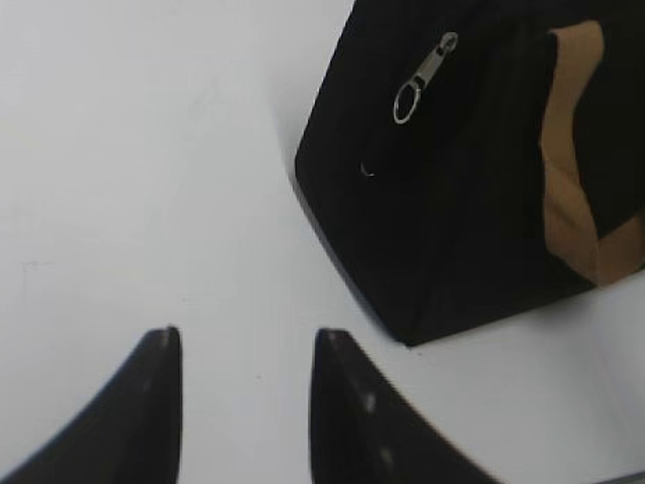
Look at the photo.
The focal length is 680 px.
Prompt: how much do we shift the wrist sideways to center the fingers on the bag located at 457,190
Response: Right 10.1 cm

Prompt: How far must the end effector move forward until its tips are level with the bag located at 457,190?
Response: 20.4 cm

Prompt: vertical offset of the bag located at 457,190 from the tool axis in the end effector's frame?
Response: Down 3.8 cm

